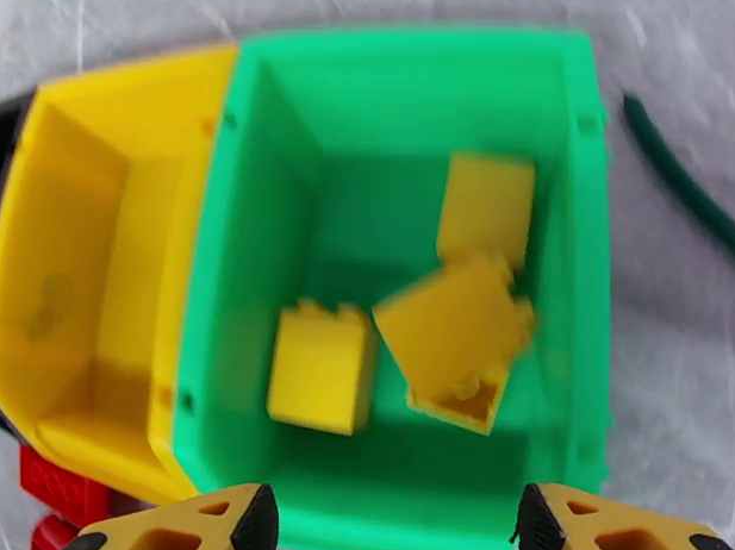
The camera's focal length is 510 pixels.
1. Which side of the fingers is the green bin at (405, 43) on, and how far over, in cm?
0.2 cm right
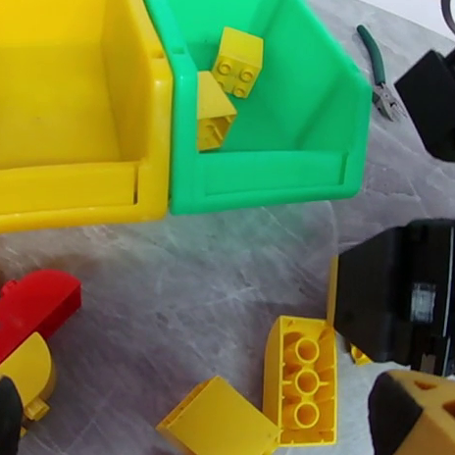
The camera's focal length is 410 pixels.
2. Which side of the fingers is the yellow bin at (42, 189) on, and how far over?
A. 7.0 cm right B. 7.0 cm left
B.
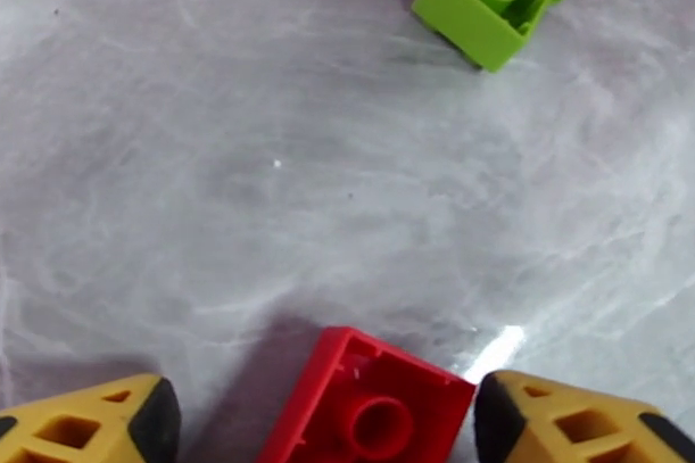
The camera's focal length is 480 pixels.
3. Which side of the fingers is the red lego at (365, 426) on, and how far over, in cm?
0.5 cm right
